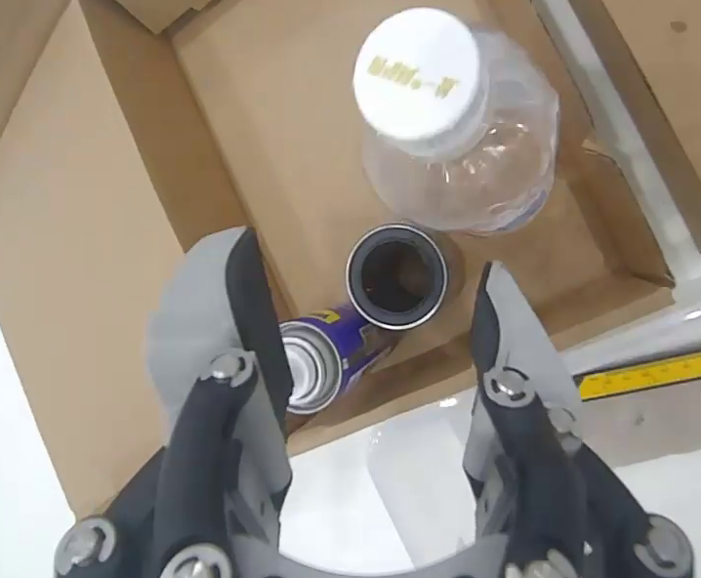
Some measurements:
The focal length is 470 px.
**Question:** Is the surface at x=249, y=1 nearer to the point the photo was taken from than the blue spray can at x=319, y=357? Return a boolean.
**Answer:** false

